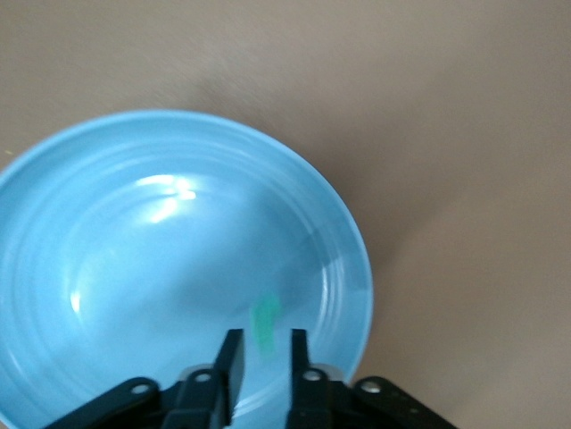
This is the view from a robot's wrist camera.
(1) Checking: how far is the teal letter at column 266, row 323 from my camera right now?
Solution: The camera is separated from the teal letter at column 266, row 323 by 20.0 cm.
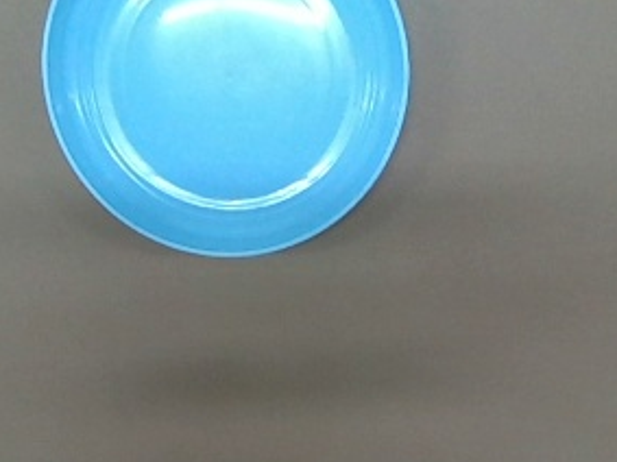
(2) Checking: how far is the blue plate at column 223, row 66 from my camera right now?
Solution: The camera is separated from the blue plate at column 223, row 66 by 48.6 cm.
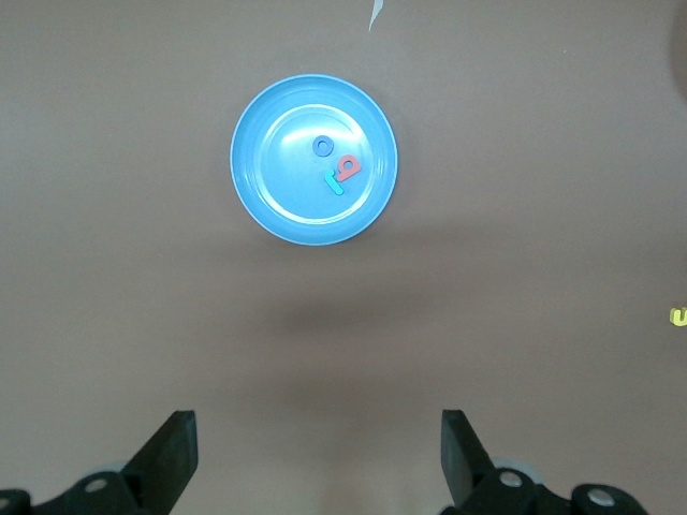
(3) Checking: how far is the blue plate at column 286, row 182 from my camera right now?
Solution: The camera is separated from the blue plate at column 286, row 182 by 51.8 cm.
